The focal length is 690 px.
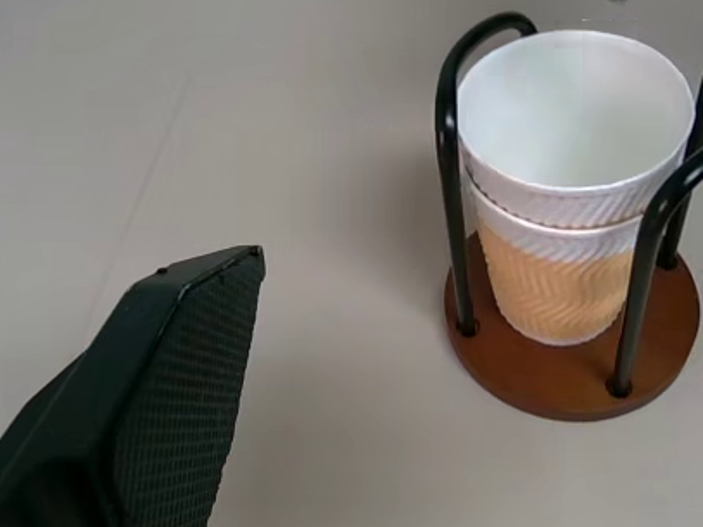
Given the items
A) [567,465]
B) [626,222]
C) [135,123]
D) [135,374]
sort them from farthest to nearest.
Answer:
[135,123] → [567,465] → [626,222] → [135,374]

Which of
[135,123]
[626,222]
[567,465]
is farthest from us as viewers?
[135,123]

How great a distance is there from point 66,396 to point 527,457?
21.8 cm

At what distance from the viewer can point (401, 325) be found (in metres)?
0.295

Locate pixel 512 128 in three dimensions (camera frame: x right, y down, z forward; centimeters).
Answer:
(5.7, -4.8, 23.4)

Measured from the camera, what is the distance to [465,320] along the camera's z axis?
0.877 feet

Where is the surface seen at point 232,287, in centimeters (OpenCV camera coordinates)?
(-1.6, 0.3, 9.2)

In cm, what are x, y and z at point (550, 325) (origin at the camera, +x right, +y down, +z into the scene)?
(7.5, 2.3, 25.2)

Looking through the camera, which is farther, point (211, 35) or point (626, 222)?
point (211, 35)

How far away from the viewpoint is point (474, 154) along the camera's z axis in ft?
0.651

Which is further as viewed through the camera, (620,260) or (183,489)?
(620,260)

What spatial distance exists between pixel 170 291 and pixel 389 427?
0.204 meters

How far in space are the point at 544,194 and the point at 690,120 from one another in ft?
0.165

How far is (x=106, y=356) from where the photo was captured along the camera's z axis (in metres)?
0.070

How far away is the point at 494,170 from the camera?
19.3 centimetres

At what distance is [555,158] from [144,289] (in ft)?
0.640

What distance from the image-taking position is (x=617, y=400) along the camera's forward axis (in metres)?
0.250

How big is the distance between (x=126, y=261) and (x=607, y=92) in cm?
24.0

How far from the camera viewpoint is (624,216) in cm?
19.3

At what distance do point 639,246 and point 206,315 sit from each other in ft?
0.473

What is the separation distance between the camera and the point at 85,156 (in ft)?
1.300

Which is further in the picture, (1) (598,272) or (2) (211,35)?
(2) (211,35)

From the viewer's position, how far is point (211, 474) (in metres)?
0.086
